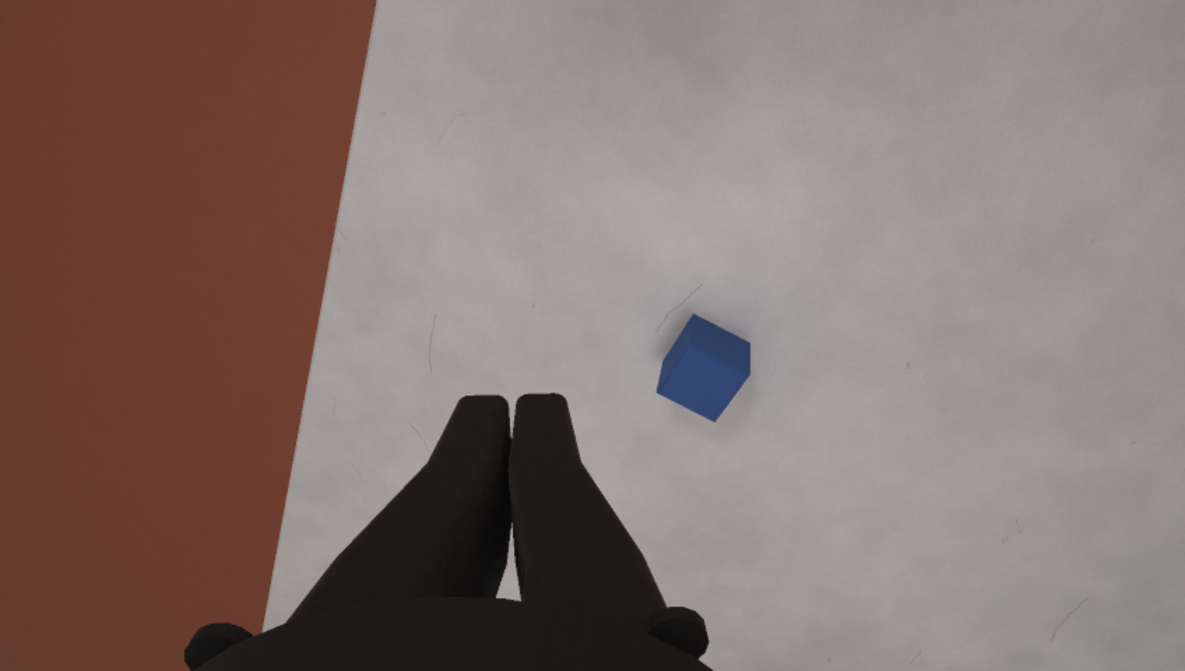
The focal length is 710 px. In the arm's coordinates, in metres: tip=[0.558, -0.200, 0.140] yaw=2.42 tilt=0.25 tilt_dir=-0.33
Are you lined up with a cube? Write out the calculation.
Cube: pixel (704, 368)
Where the gripper would land: (659, 139)
Error right in the picture: about 0.026 m
Error up in the picture: about -0.086 m
Picture right, in the arm's axes = (cos(yaw), sin(yaw)) = (cos(2.42), sin(2.42)) = (-0.751, 0.661)
Picture up, in the arm's axes = (-sin(yaw), cos(yaw)) = (-0.661, -0.751)
Move = error right * picture right + error up * picture up = 0.026 * (-0.751, 0.661) + (-0.086) * (-0.661, -0.751) = (0.037, 0.082) m
New position = tip + move = (0.558, -0.200) + (0.037, 0.082) = (0.595, -0.118) m
Length of the move = sqrt(0.037^2 + 0.082^2) = 0.090 m
Lined up (within 0.02 m)? 0.090 >= 0.02, so no
